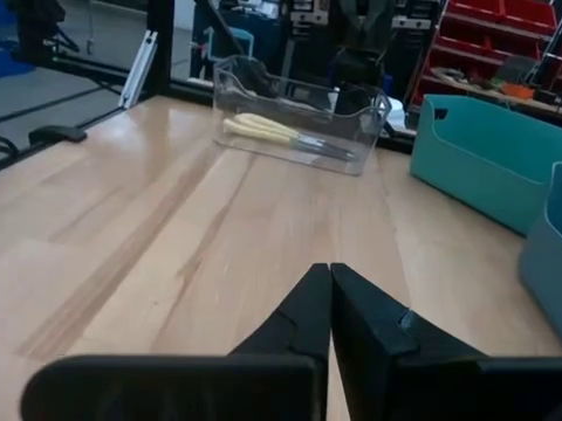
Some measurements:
Pixel column 26, row 374 has a depth from the camera of 21cm.
Pixel column 26, row 374 and pixel column 395, row 267 sit about 30cm from each other.
The depth offset of pixel column 276, row 143 relative to pixel column 241, row 225 is 16cm.
